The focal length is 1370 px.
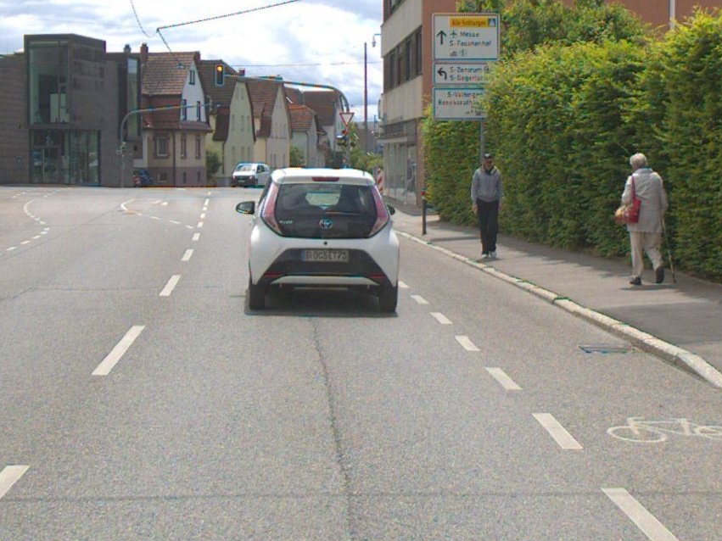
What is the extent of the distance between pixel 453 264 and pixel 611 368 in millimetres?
11577

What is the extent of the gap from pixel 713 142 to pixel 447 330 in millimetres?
5382

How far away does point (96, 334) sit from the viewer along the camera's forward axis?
12.5 m

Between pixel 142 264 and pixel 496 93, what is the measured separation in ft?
30.4

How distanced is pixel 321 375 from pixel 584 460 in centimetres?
315

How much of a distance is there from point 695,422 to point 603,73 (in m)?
11.9

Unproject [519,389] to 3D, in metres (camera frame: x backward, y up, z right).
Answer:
(-9.73, -0.80, 1.11)

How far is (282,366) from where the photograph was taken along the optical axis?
10556 mm

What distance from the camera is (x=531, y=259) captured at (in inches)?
862

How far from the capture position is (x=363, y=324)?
45.0ft

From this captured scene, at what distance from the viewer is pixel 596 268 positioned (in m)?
19.5

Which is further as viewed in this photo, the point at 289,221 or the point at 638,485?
the point at 289,221

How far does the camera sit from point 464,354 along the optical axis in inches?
453

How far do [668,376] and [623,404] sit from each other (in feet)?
4.42

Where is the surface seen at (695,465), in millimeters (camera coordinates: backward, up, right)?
(-7390, -983, 1779)

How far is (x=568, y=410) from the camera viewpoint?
350 inches

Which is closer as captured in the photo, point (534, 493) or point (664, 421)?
point (534, 493)

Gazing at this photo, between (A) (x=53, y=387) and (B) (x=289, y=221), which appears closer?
(A) (x=53, y=387)

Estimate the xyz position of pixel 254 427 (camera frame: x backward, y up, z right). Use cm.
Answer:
(-820, -89, -63)

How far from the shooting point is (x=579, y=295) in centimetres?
1606

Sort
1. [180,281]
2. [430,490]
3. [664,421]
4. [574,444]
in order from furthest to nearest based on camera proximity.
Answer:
[180,281]
[664,421]
[574,444]
[430,490]

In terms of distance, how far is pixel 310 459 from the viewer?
7.31m

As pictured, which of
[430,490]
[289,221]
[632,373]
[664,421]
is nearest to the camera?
[430,490]
